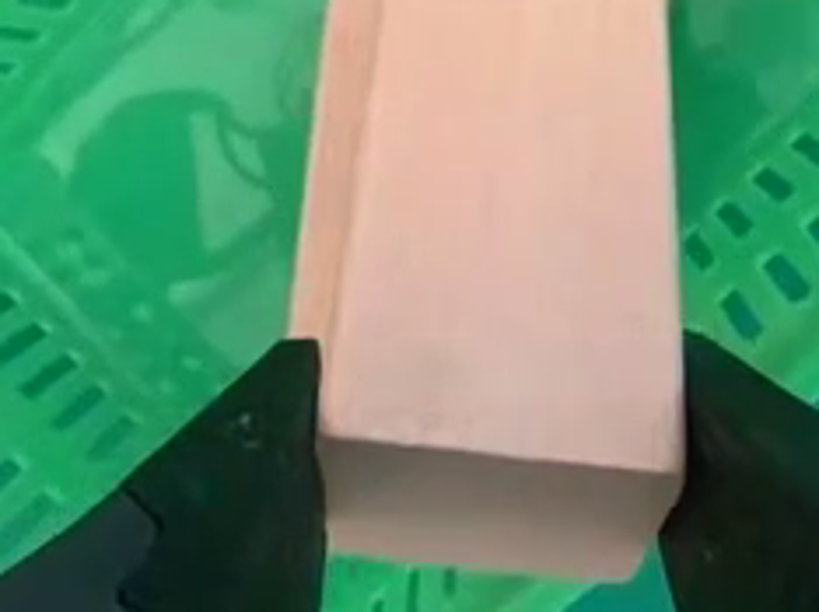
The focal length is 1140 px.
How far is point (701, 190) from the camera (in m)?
0.178
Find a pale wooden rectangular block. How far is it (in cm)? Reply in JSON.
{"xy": [498, 400], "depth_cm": 9.3}
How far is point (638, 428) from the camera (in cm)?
9.0
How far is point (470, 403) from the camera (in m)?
0.093
